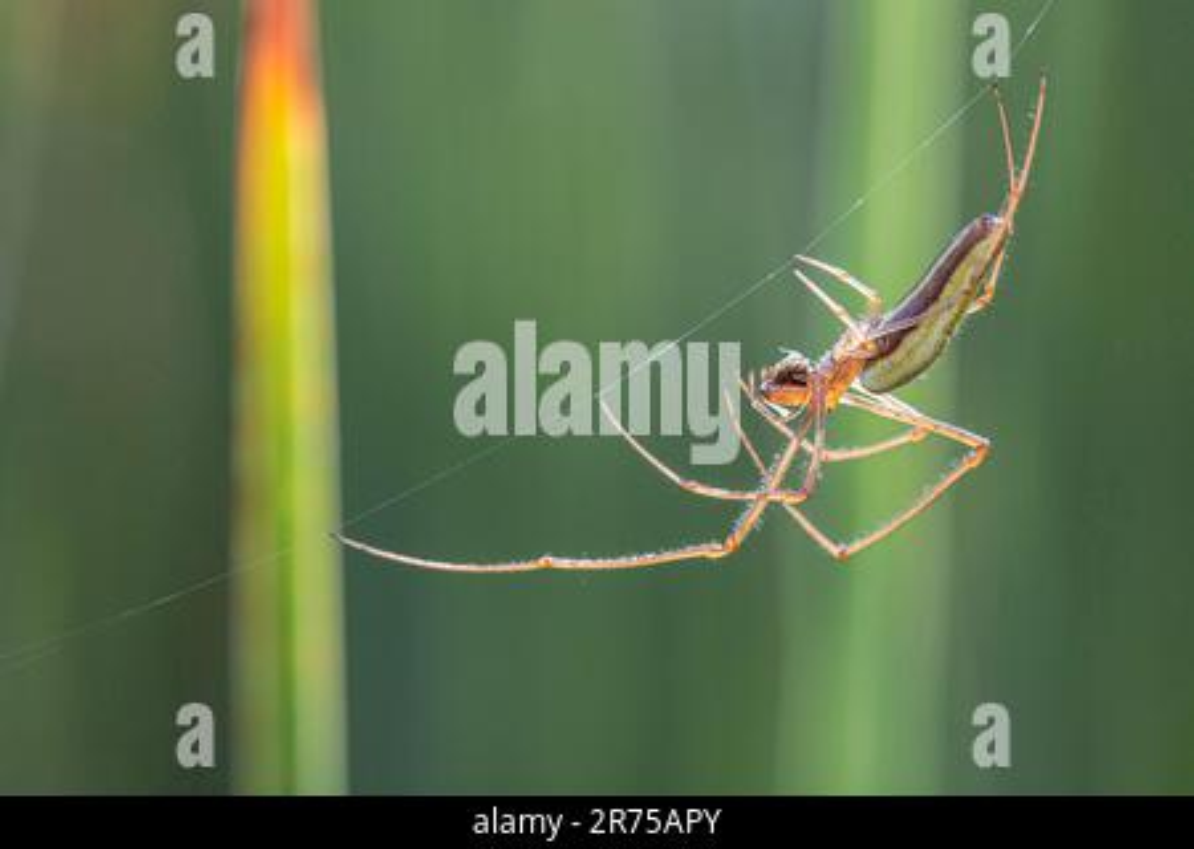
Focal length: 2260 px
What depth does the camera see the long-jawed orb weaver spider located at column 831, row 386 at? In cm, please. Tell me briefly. The depth of the long-jawed orb weaver spider located at column 831, row 386 is 7.3 cm.
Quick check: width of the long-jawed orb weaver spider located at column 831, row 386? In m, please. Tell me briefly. The long-jawed orb weaver spider located at column 831, row 386 measures 0.008 m across.
